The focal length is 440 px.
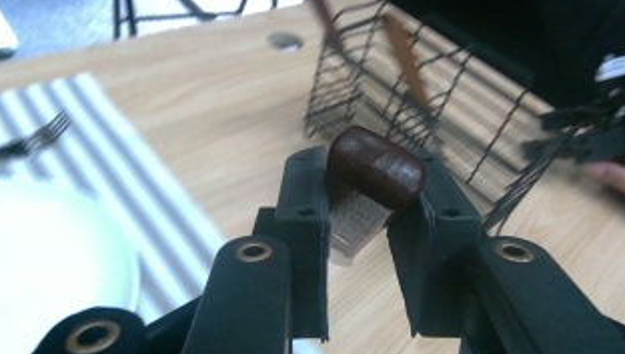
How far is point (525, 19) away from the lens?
4.497 ft

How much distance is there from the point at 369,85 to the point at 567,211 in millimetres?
269

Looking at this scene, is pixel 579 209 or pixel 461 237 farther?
pixel 579 209

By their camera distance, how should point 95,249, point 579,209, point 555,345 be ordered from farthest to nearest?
point 579,209 → point 95,249 → point 555,345

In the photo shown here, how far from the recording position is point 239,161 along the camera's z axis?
0.423 m

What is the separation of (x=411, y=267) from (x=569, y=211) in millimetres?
453

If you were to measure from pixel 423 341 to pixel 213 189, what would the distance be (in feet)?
0.711

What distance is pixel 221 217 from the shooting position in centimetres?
37.4

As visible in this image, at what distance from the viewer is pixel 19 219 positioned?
0.331 metres

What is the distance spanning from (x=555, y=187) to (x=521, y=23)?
3.650ft

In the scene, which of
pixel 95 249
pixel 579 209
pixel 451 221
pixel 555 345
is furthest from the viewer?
pixel 579 209

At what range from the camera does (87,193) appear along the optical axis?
36.6 cm

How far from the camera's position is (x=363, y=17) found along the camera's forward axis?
2.268 feet

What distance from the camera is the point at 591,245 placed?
1.415ft

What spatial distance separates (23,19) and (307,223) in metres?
1.992

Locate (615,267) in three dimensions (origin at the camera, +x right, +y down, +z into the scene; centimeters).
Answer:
(29.6, 8.8, 41.7)

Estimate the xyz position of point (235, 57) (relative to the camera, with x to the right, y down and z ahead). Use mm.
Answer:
(-97, -151, 545)

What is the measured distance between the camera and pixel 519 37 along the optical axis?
4.612 ft

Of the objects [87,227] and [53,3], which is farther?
[53,3]

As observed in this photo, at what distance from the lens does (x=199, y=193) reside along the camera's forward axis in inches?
15.27

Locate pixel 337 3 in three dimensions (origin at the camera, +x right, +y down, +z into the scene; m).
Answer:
(0.041, -0.286, 0.708)

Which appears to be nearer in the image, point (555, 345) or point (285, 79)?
point (555, 345)

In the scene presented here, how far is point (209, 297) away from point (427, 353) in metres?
0.302
